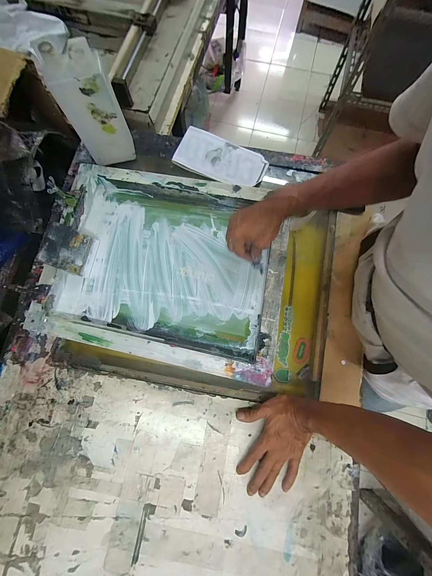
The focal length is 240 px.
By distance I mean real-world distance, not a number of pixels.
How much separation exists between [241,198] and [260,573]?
660 millimetres

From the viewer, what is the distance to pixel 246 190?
18.67 inches

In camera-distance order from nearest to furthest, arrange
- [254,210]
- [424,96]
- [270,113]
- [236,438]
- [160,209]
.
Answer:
1. [424,96]
2. [254,210]
3. [236,438]
4. [160,209]
5. [270,113]

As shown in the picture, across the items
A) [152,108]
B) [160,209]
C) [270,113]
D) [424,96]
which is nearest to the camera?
[424,96]

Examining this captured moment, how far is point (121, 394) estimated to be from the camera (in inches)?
18.03

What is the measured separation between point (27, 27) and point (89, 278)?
0.655 m

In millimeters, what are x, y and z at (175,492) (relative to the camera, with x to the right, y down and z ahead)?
(-72, 364, 425)

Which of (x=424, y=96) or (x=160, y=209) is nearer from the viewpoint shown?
(x=424, y=96)

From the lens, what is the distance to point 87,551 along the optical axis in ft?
1.333

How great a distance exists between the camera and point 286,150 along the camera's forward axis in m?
1.664

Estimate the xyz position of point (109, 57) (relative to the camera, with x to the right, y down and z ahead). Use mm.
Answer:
(-291, -633, 655)

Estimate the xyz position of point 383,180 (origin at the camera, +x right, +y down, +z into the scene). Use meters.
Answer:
(0.253, -0.162, 0.360)

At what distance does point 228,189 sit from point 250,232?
134 mm

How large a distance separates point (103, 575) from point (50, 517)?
0.130 meters

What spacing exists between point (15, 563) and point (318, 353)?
640 millimetres

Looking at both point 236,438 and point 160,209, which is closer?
point 236,438

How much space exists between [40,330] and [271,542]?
21.59 inches

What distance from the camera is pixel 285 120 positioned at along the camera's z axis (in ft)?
5.320

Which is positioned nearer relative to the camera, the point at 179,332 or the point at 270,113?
the point at 179,332

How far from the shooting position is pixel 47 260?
443 millimetres

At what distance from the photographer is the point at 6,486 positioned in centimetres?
42.4

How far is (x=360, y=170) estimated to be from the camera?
1.177ft

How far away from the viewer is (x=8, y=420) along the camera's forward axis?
17.53 inches
